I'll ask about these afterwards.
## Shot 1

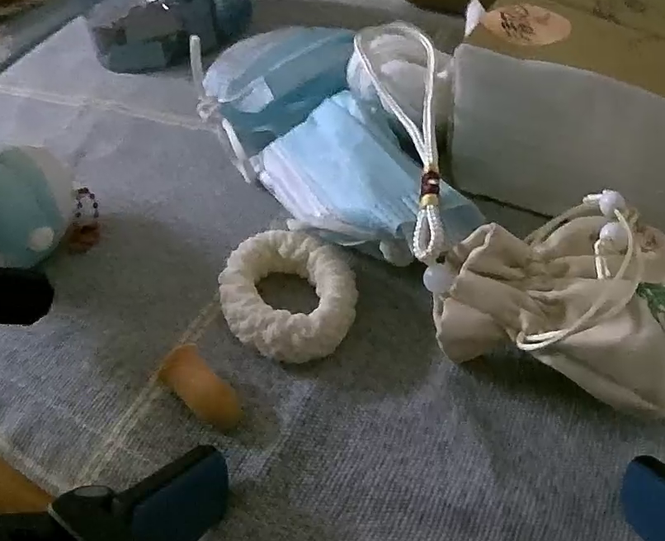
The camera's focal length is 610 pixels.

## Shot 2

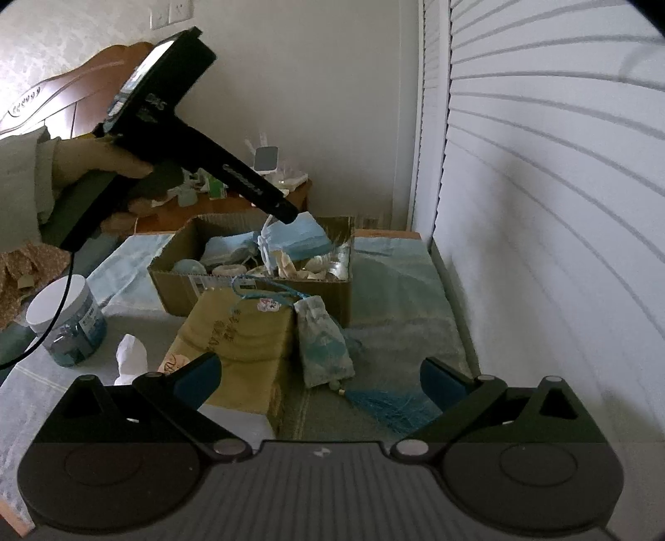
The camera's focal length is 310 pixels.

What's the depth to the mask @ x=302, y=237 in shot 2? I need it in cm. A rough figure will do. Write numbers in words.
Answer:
thirty-five centimetres
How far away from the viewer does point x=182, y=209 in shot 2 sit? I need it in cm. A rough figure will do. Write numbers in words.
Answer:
eighty-one centimetres
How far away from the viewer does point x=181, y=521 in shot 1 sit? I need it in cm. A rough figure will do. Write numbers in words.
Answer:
eleven centimetres
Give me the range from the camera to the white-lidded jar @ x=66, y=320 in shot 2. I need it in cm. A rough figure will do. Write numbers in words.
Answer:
twenty-six centimetres
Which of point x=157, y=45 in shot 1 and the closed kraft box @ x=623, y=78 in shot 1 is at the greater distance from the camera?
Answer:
point x=157, y=45 in shot 1
